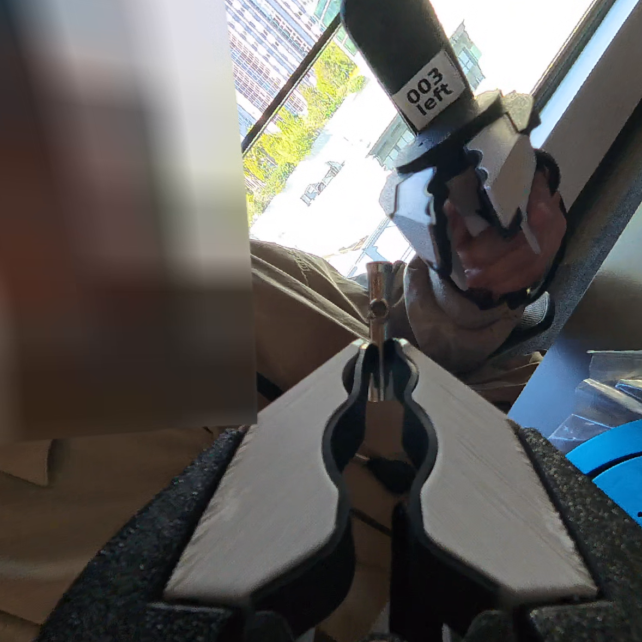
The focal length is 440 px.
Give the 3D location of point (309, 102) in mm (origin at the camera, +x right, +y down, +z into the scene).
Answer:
(-26, -944, 2152)

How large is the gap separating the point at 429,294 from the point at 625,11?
2431 millimetres

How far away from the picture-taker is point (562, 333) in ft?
0.90

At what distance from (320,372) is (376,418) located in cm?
30.0

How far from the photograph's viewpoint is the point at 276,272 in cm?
46.1

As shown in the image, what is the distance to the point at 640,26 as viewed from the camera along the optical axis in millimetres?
1968

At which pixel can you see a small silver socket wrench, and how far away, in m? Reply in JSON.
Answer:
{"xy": [377, 295], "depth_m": 0.143}

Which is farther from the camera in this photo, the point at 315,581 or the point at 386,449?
the point at 386,449

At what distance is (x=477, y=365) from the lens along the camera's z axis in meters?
0.39

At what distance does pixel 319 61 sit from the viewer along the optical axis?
2.11m

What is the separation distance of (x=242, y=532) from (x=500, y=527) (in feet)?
0.14

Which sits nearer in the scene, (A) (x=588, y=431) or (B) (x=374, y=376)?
(B) (x=374, y=376)

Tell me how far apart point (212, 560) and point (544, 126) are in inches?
95.90

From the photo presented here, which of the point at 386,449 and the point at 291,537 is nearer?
the point at 291,537

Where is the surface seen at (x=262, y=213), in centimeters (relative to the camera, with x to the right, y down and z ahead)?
(-25.2, -47.7, 221.2)

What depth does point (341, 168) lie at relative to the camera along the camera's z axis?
7.292 feet

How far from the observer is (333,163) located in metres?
2.21

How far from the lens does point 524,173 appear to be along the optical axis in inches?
7.65
